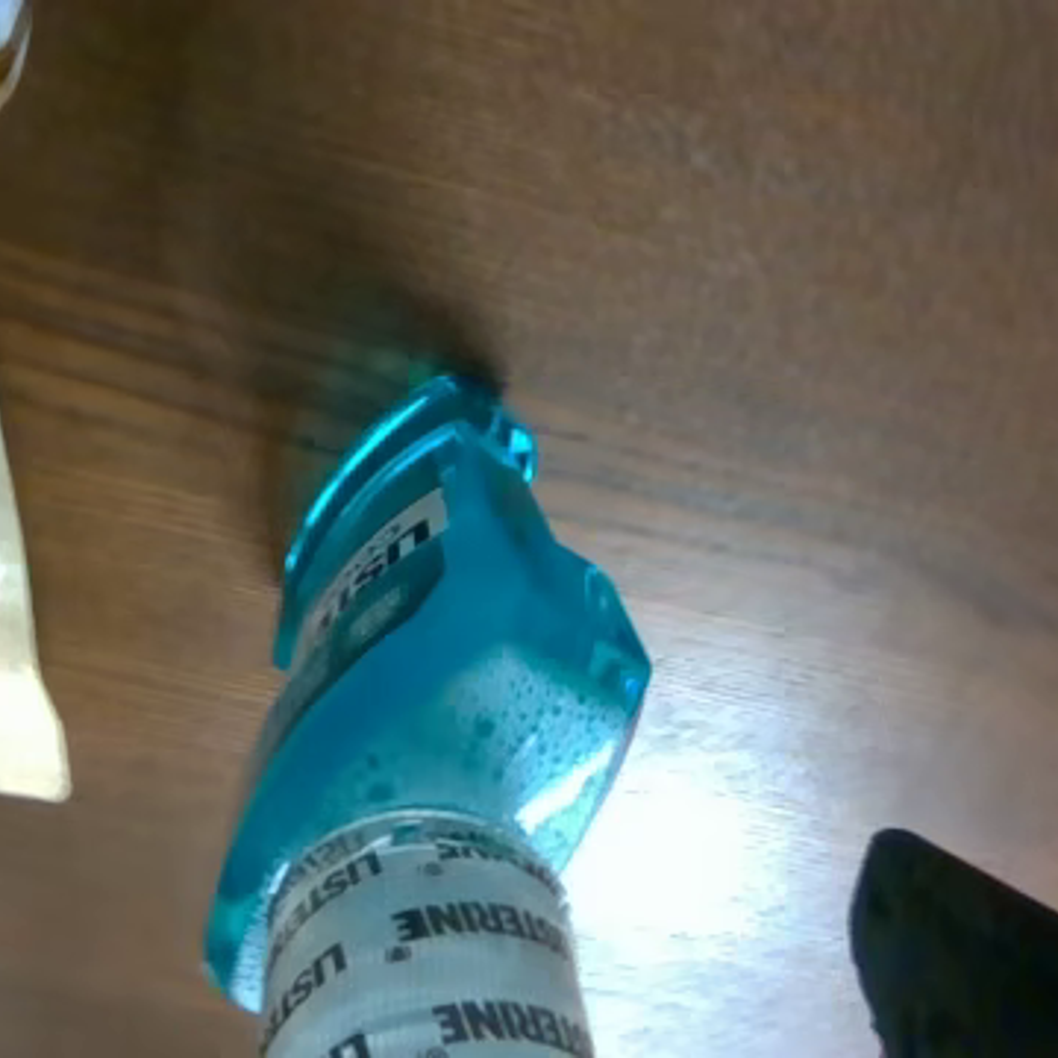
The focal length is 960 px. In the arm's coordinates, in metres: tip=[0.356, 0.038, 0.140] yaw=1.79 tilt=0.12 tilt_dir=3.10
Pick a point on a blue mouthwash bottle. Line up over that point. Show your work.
Blue mouthwash bottle: at (456, 603)
Going straight down, the gripper lands at: (398, 878)
Error right in the picture ≈ 0.009 m
Error up in the picture ≈ 0.016 m
Picture right, in the arm's axes = (cos(yaw), sin(yaw)) = (cos(1.79), sin(1.79)) = (-0.217, 0.976)
Picture up, in the arm's axes = (-sin(yaw), cos(yaw)) = (-0.976, -0.217)
Move = error right * picture right + error up * picture up = 0.009 * (-0.217, 0.976) + 0.016 * (-0.976, -0.217) = (-0.018, 0.005) m
Target = tip + move = (0.356, 0.038) + (-0.018, 0.005) = (0.338, 0.043) m
Distance to move = sqrt((-0.018)^2 + 0.005^2) = 0.019 m
Lined up before moving (within 0.02 m)? 0.019 < 0.02, so yes
